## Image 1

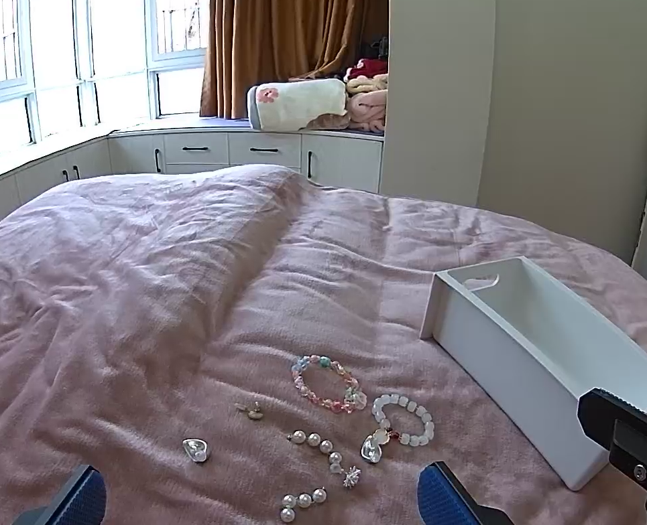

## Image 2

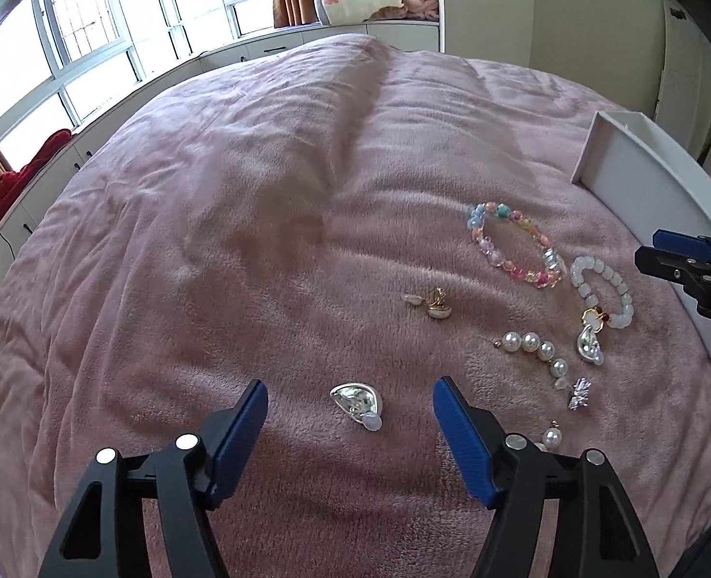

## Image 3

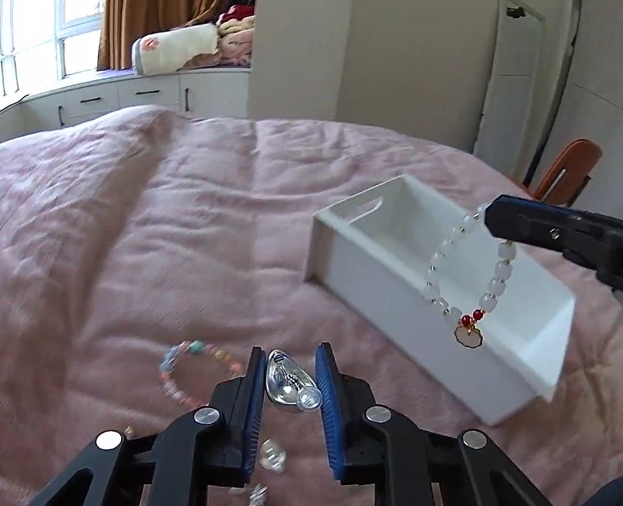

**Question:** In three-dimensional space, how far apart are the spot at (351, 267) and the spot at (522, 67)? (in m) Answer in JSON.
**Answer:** {"answer_m": 1.831}

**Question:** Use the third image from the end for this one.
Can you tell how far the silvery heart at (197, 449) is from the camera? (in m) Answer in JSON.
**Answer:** {"answer_m": 0.312}

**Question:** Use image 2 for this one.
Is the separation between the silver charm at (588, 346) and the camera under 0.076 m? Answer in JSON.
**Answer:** {"answer": false}

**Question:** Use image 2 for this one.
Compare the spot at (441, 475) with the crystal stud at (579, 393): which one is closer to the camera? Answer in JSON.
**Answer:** {"answer": "spot at (441, 475)"}

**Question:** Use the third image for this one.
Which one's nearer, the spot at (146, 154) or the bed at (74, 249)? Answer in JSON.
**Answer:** {"answer": "bed at (74, 249)"}

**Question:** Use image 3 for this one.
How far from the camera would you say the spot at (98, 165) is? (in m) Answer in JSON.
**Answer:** {"answer_m": 0.430}

